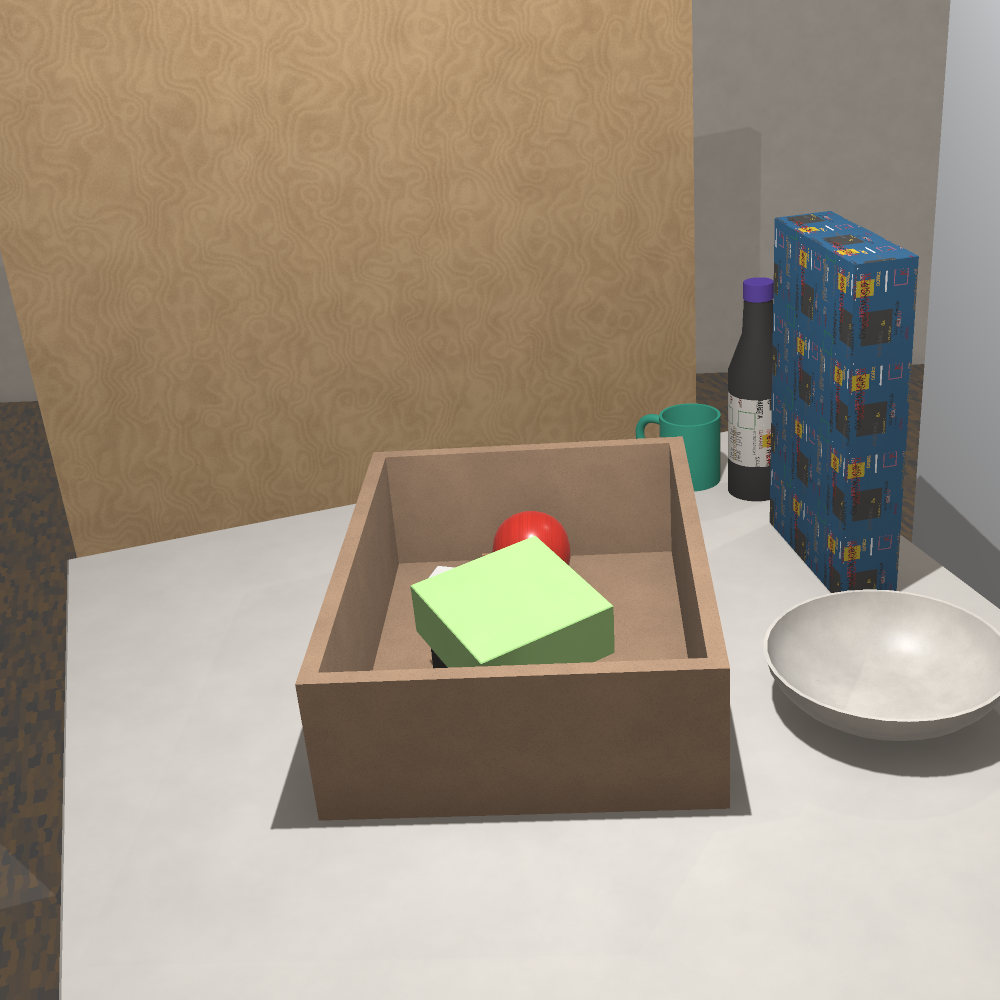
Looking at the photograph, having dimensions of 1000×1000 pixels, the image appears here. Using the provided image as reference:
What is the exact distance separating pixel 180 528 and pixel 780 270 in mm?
813

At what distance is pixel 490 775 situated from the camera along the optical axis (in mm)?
918

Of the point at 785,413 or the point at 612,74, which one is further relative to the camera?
the point at 612,74

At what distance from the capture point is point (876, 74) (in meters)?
3.77

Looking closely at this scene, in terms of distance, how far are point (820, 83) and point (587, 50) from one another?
2.54m

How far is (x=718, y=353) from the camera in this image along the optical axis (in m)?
4.18

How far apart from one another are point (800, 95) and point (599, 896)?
3.40 meters

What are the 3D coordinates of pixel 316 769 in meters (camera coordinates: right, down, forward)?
(-0.132, 0.194, 0.923)

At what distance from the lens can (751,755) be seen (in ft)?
3.19

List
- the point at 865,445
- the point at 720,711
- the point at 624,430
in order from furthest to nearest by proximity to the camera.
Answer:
1. the point at 624,430
2. the point at 865,445
3. the point at 720,711

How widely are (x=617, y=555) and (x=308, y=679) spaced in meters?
0.45

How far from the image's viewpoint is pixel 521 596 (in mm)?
976

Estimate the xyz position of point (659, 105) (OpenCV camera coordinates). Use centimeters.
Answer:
(19.3, -47.8, 155.3)

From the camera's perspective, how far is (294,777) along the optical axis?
3.255 feet

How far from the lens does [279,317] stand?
152.3cm

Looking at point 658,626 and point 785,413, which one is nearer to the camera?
point 658,626

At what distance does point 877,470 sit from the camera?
1.11 metres
